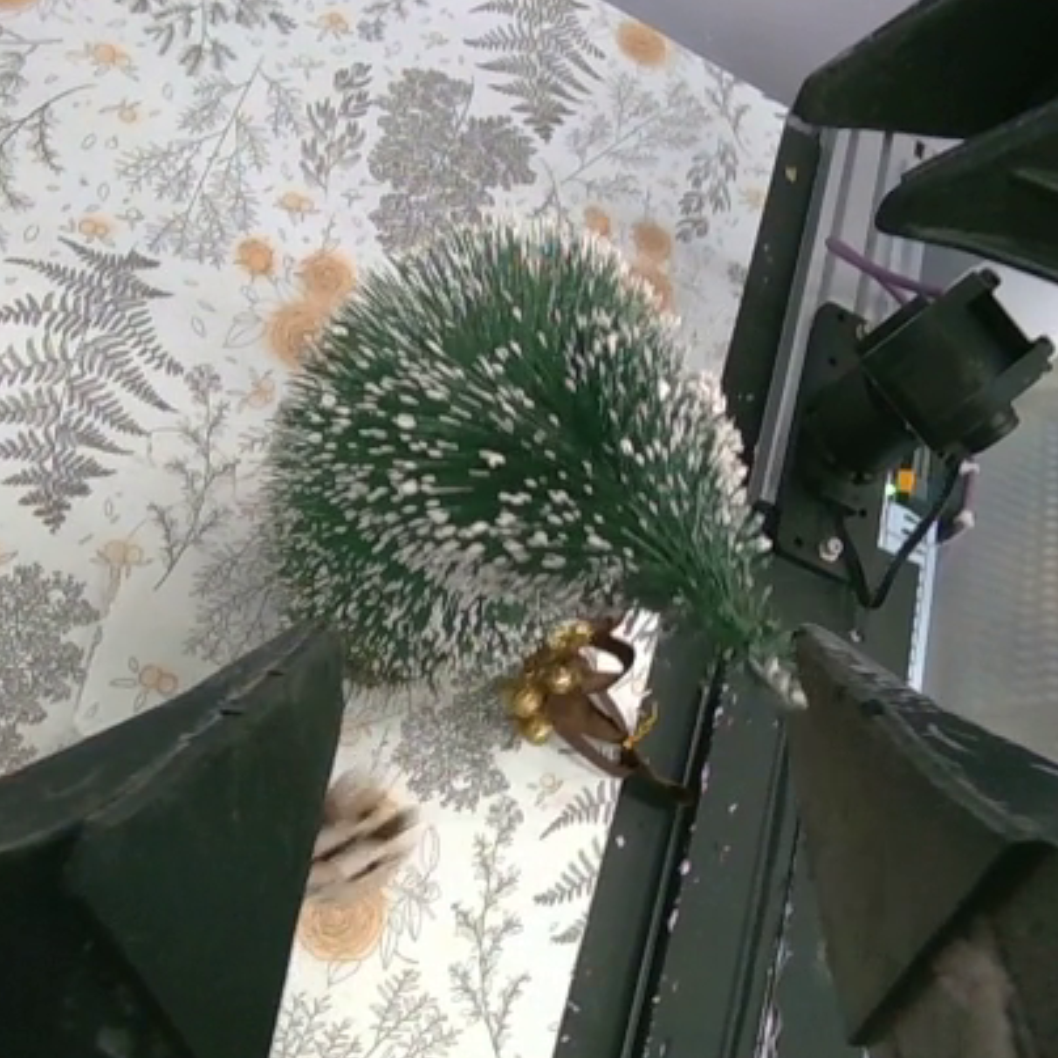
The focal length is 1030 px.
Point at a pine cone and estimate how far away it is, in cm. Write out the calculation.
Position in the image: (365, 839)
Opposite edges: (354, 894), (375, 783)
Size in pixels = sqrt((375 - 354)^2 + (894 - 783)^2) = 113 px
Physical size ≈ 4.9 cm
Depth = focal length * physical size / size in pixels = 1030 * 4.9 / 113 = 44.7 cm
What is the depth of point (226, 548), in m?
0.488
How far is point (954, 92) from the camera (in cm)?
30.9
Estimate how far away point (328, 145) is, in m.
0.599
